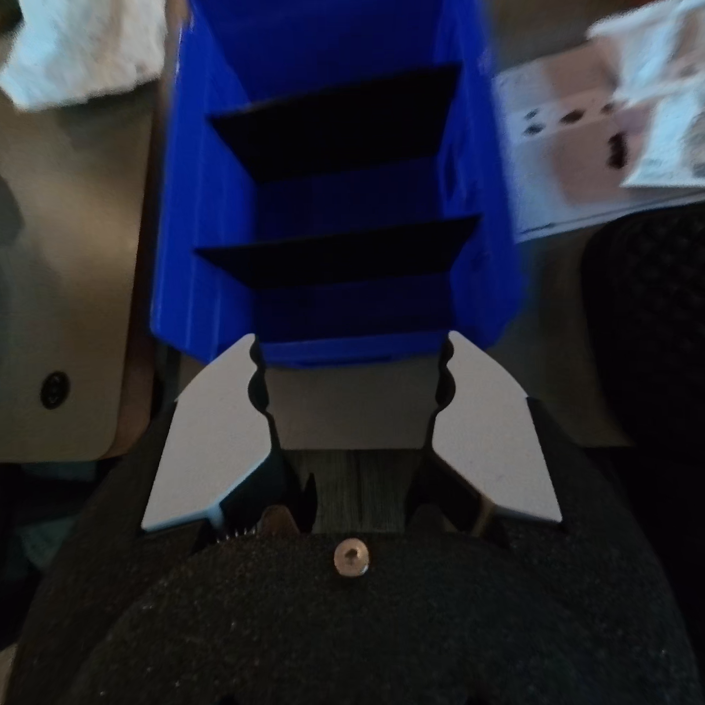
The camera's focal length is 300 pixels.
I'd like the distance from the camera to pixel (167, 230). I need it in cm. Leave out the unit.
19.6
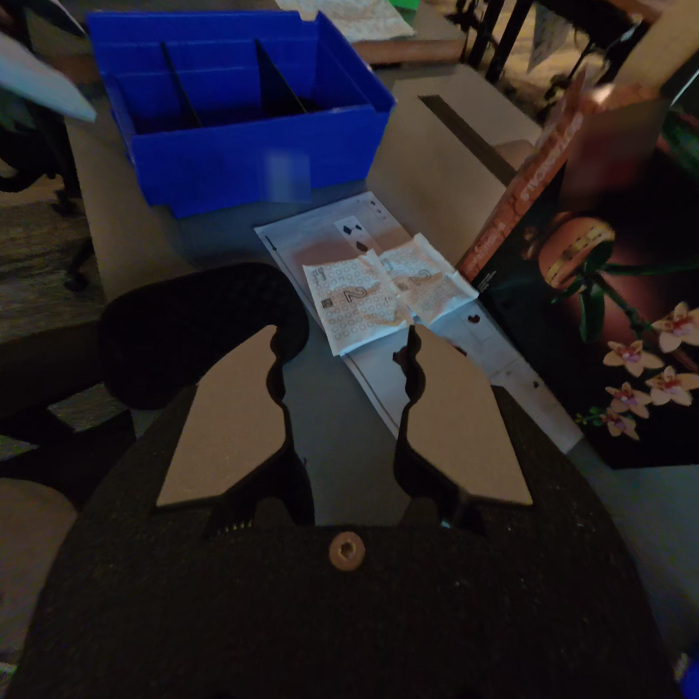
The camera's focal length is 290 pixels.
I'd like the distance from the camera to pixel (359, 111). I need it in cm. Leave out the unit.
32.6
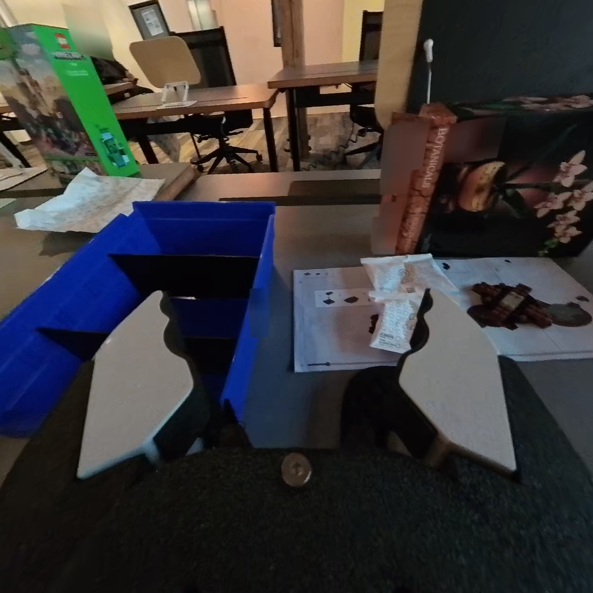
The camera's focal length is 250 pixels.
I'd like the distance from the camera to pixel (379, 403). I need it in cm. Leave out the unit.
23.7
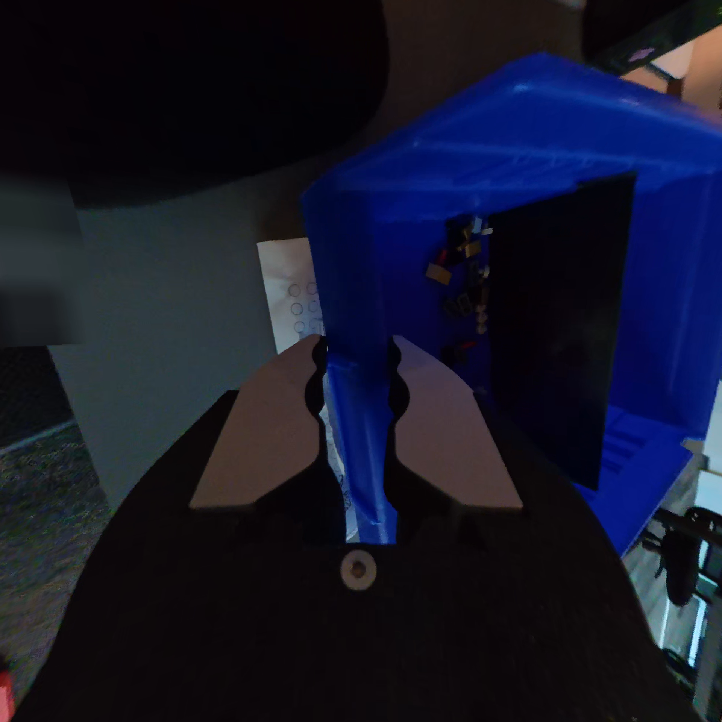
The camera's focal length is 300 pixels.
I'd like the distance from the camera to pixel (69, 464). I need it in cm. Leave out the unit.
65.5
